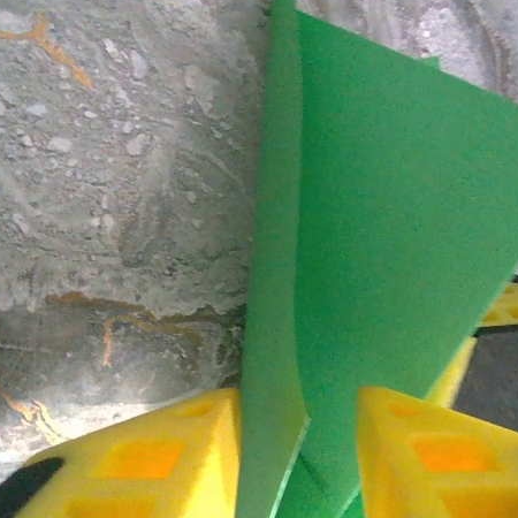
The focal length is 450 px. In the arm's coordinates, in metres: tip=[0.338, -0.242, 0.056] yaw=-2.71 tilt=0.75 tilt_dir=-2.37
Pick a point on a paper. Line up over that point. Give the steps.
Paper: pixel (411, 183)
Where the gripper would land: (198, 347)
Error right in the picture ≈ 0.024 m
Error up in the picture ≈ 0.046 m
Picture right, in the arm's axes = (cos(yaw), sin(yaw)) = (cos(-2.71), sin(-2.71)) = (-0.908, -0.418)
Picture up, in the arm's axes = (-sin(yaw), cos(yaw)) = (0.418, -0.908)
Move = error right · picture right + error up · picture up = 0.024 · (-0.908, -0.418) + 0.046 · (0.418, -0.908) = (-0.003, -0.052) m
Goal = tip + move = (0.338, -0.242) + (-0.003, -0.052) = (0.335, -0.294) m
Length of the move = √((-0.003)² + (-0.052)²) = 0.052 m
Already lined up (within 0.02 m)? 0.052 ≥ 0.02, so no
